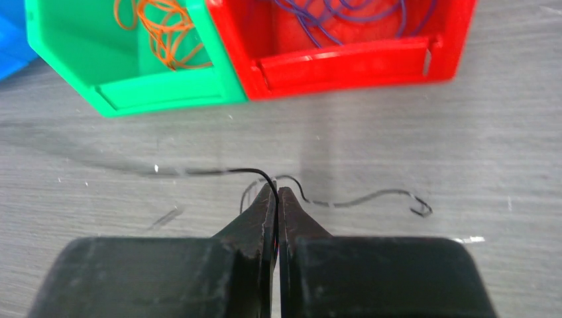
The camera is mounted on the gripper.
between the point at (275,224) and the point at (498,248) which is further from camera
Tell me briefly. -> It's the point at (498,248).
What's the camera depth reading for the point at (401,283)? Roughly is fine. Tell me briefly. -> 3 cm or so.
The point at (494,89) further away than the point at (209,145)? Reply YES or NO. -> NO
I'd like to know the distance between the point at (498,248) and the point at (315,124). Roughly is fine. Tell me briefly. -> Roughly 14 cm.
